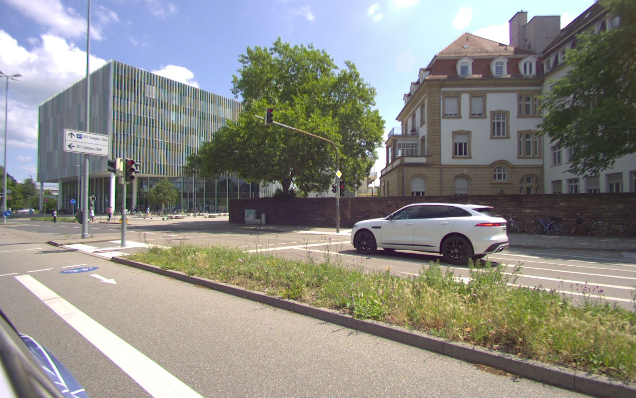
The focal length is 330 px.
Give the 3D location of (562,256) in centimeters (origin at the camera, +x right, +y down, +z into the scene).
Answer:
(819, 188, 1084)

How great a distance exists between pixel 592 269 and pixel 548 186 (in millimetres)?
31623

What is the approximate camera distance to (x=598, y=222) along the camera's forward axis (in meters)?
17.0

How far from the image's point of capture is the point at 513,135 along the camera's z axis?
3584 cm

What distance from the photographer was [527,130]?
3574cm

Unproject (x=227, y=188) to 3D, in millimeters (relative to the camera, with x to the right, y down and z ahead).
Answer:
(-18453, -2008, 71104)

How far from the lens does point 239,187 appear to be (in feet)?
233

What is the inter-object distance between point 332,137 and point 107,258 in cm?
1620

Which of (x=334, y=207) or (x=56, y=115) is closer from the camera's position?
(x=334, y=207)

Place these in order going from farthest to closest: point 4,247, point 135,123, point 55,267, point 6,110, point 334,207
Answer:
point 135,123 > point 6,110 > point 334,207 > point 4,247 > point 55,267

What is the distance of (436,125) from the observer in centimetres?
3620

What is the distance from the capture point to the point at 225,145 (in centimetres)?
2597

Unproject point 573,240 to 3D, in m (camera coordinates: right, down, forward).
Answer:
(12.08, 1.91, 15.36)

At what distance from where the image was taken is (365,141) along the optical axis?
29.3 meters

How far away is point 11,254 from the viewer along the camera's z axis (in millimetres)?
11121

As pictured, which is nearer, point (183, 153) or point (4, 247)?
point (4, 247)

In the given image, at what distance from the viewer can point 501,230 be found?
8584 mm

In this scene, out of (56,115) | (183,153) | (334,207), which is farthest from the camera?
(56,115)

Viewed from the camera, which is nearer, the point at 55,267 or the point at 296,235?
the point at 55,267

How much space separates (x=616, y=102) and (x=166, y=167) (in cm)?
6997

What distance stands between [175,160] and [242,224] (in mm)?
45872

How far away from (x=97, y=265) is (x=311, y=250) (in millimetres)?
6111

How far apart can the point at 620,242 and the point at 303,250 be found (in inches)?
559
